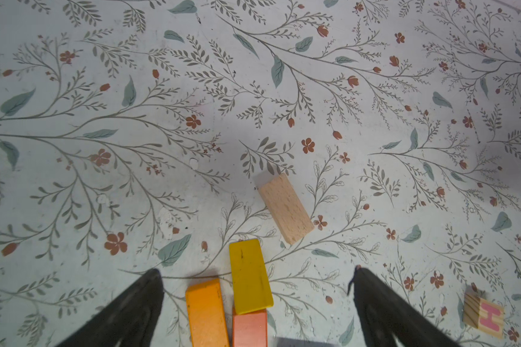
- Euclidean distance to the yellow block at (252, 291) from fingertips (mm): 81
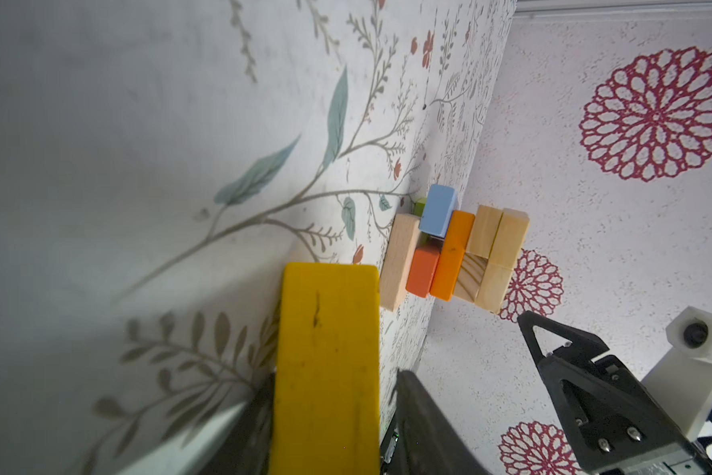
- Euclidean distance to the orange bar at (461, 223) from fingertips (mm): 129
